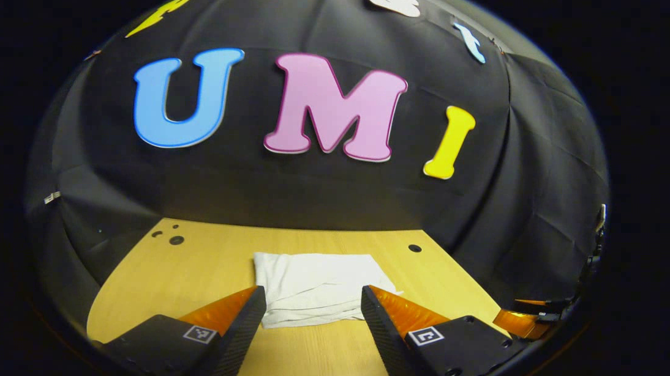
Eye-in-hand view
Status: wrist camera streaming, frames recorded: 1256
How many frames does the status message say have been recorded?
1256 frames
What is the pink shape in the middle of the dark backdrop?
A letter M
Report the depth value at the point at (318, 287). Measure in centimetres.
Maybe 40.6 centimeters.
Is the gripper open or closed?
The gripper is open, with a gap between its two fingers.
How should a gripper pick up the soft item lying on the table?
Pinch a fold or edge of the fabric gently and lift it slowly.
